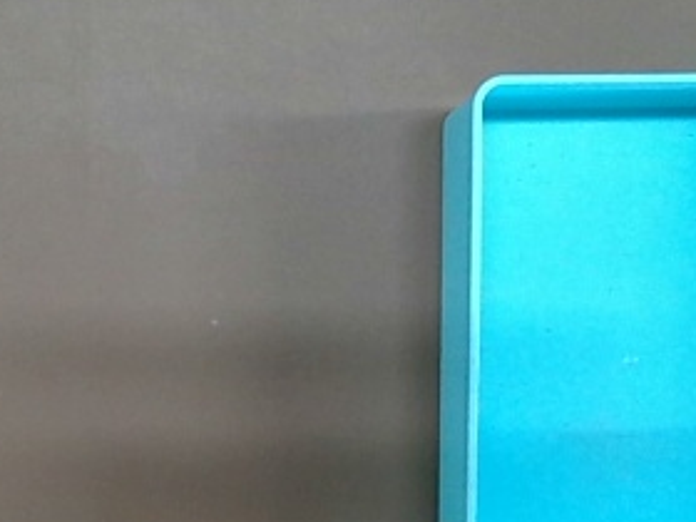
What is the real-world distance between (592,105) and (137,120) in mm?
254

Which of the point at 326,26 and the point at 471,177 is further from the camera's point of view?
the point at 326,26

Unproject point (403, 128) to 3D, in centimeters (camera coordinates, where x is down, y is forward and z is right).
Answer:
(-7.7, 56.9, 3.0)

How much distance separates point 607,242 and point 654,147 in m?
0.060

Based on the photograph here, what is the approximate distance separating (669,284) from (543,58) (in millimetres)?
152

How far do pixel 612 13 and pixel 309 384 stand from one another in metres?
0.276

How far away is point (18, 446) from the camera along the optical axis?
0.556 metres

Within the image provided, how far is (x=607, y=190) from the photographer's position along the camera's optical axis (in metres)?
0.586

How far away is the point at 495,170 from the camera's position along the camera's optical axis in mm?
576

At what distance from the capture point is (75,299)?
0.553 m

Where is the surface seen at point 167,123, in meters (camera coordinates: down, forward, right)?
(-0.080, 0.551, -0.105)

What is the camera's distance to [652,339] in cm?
59.8

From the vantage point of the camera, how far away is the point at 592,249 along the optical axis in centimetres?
58.8

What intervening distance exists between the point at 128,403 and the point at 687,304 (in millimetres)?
336

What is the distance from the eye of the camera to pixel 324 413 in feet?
1.898

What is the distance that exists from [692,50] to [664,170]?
7.0cm

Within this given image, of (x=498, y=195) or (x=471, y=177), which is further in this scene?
(x=498, y=195)

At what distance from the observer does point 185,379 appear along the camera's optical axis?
1.856ft

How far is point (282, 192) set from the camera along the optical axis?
1.849 feet

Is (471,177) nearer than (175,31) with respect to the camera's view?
Yes

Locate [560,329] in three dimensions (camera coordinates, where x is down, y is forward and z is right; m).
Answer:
(0.041, 0.590, 0.123)
